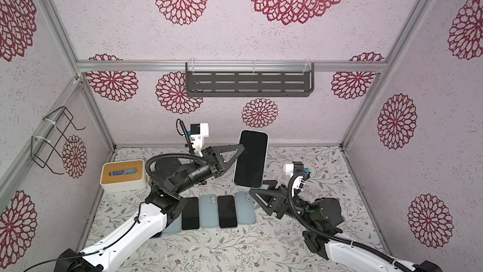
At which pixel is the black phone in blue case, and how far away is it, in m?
(227, 216), 0.979 m
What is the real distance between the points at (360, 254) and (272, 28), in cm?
75.6
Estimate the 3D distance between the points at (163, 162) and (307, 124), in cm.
87.6
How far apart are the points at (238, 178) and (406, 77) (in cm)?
75.5
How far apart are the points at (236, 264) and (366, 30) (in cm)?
94.5
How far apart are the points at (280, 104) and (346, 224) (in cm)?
57.4
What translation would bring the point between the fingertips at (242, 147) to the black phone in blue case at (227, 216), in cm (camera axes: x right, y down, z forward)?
-2.4, 24.2, 34.7
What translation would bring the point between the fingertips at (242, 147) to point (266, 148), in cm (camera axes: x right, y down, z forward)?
5.9, 0.4, -0.4
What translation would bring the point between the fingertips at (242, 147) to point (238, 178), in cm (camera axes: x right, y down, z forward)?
-1.2, 7.9, -1.0
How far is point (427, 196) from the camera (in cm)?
80.7
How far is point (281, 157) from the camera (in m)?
1.199
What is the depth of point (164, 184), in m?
0.530
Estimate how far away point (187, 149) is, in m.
0.633
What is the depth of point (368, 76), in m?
1.004
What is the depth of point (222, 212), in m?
0.996
